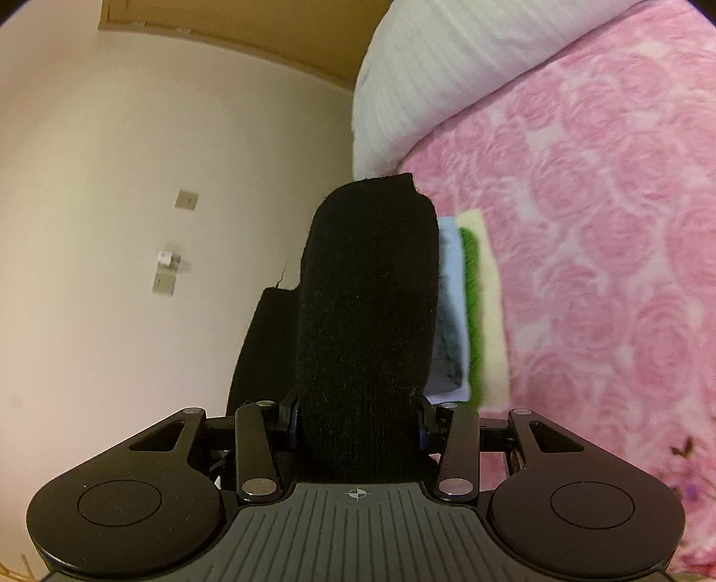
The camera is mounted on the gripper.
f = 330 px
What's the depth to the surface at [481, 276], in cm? 44.4 cm
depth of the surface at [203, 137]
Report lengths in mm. 1331 mm
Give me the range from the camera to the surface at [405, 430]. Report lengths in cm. 10.0 cm
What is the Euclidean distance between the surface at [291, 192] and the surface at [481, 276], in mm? 1359 mm
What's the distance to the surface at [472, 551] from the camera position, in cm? 4.0 cm
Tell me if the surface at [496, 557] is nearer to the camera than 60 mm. Yes
